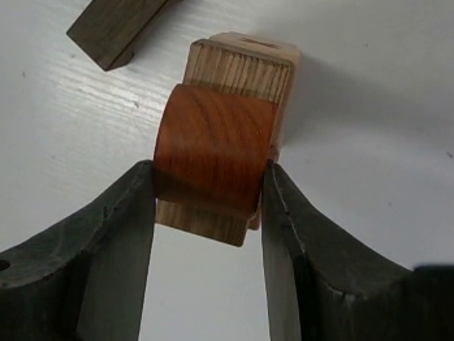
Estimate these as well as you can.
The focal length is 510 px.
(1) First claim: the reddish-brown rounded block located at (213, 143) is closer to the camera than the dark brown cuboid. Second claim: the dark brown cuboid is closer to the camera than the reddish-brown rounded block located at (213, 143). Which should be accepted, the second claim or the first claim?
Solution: The first claim.
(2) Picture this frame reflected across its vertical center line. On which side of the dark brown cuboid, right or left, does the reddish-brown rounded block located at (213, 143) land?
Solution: Left.
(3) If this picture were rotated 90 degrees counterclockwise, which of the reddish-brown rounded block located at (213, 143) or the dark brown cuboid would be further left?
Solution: The dark brown cuboid.
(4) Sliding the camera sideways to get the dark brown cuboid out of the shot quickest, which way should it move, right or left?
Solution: Right.
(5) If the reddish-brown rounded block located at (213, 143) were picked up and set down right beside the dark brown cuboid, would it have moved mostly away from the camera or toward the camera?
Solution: Away from the camera.
